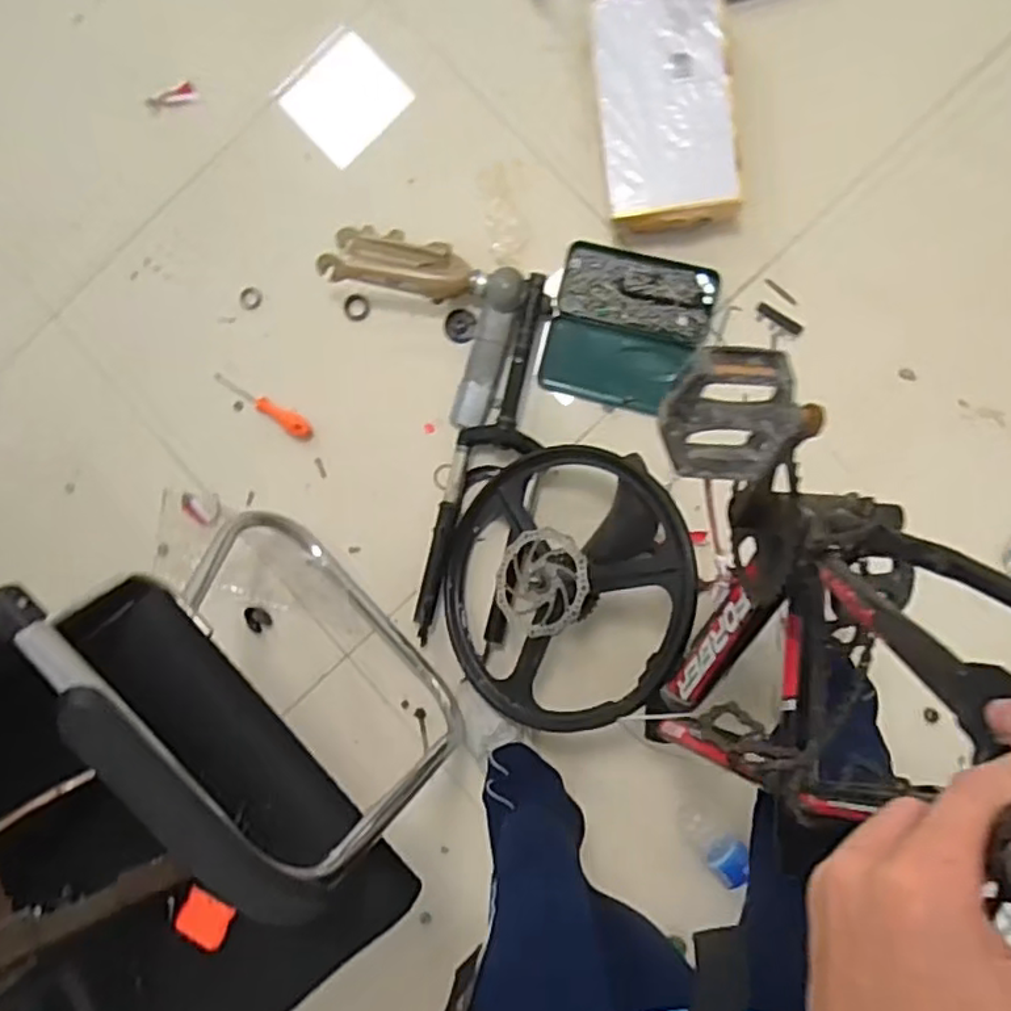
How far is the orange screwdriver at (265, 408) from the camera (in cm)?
131.2
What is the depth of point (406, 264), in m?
1.212
